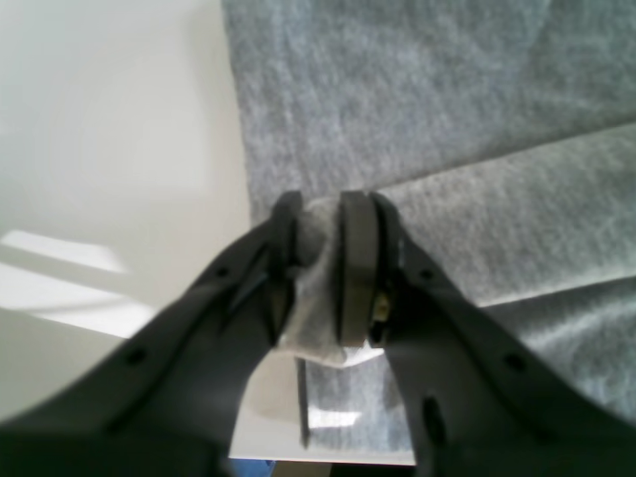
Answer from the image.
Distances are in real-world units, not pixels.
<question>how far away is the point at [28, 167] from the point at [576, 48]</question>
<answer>25.6 centimetres</answer>
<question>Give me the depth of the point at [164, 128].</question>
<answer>16.7 centimetres</answer>
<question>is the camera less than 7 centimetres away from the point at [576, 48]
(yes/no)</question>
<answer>no</answer>
